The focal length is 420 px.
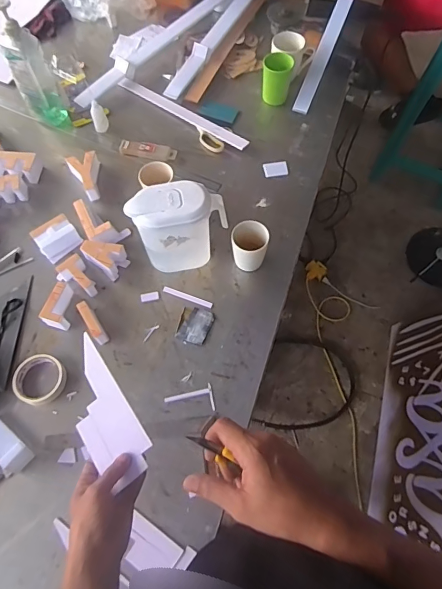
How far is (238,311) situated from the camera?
85.2cm

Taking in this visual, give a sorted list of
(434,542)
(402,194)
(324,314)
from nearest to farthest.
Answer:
(434,542), (324,314), (402,194)

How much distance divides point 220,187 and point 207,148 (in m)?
0.130

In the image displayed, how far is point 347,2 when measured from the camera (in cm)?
115.4

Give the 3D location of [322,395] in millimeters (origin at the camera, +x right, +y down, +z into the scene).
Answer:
(369, 366, 1520)

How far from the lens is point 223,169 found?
102.5 centimetres

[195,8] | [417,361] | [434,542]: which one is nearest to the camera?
[434,542]

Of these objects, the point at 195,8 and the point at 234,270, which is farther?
the point at 195,8

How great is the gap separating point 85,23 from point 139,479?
4.377 feet

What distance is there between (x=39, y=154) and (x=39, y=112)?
106mm

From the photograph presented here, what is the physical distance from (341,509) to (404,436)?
111.3cm

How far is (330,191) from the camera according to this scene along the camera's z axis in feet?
6.055

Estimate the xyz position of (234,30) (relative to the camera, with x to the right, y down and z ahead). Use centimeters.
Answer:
(3.9, -76.4, 121.0)

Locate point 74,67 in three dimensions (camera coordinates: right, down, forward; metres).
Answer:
(-0.416, -0.648, 1.192)

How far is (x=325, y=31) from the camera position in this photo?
45.11 inches

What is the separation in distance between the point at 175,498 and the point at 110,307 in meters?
0.385

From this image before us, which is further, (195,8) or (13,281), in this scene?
(195,8)

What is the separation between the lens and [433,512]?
3.661ft

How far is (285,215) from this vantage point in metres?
0.950

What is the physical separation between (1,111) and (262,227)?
32.31 inches

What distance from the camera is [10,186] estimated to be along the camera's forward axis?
99.1cm

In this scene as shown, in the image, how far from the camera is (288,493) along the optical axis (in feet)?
1.195

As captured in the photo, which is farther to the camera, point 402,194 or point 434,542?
point 402,194
